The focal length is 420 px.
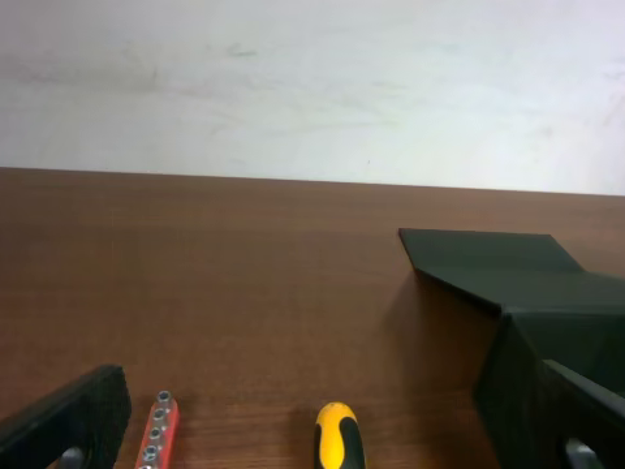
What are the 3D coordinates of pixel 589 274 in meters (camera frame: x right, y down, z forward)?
(0.310, 0.045, 0.456)

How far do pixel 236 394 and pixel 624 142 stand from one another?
694mm

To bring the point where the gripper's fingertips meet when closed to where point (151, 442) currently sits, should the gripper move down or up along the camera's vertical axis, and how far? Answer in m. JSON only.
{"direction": "down", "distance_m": 0.085}

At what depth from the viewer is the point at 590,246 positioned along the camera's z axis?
52.4 centimetres

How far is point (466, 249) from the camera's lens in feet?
1.61

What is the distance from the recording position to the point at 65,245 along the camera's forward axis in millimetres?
442

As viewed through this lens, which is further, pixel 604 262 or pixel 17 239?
pixel 604 262

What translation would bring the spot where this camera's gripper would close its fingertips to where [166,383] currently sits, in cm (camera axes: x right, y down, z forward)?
(-10.6, 7.1, 20.7)

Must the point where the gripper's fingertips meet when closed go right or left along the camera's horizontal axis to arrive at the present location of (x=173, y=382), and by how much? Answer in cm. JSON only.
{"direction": "left", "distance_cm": 10.2}

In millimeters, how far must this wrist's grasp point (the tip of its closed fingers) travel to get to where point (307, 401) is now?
217

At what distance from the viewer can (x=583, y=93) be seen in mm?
596

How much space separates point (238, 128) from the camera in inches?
23.29

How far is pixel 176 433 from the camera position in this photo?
0.884 feet

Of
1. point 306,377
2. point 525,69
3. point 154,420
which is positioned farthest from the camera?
point 525,69

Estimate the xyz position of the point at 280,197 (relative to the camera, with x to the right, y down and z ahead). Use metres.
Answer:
(-0.043, -0.050, 0.580)

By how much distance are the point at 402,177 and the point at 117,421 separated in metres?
0.60

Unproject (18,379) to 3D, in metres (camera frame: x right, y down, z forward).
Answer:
(-0.201, 0.100, 0.297)

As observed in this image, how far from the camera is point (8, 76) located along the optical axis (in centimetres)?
53.8

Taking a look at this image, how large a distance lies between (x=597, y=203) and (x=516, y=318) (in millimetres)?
515

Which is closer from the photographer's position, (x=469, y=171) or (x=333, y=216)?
(x=333, y=216)

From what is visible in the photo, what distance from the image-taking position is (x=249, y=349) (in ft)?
1.10

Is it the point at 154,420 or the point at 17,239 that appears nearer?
the point at 154,420

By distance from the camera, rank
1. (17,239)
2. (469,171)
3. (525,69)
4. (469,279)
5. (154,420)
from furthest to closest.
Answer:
(469,171), (525,69), (17,239), (469,279), (154,420)

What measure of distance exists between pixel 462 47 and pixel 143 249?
47.3 cm

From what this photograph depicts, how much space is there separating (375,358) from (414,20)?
43.1 cm

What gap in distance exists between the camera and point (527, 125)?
61.6 centimetres

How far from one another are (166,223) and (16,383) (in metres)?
0.24
